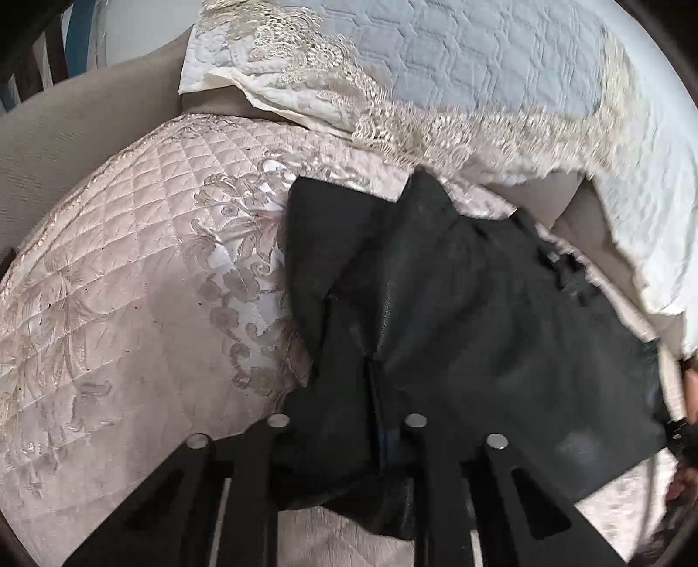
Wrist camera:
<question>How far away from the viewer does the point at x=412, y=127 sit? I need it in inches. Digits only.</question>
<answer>10.1</answer>
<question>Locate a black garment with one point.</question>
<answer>x=458, y=313</answer>
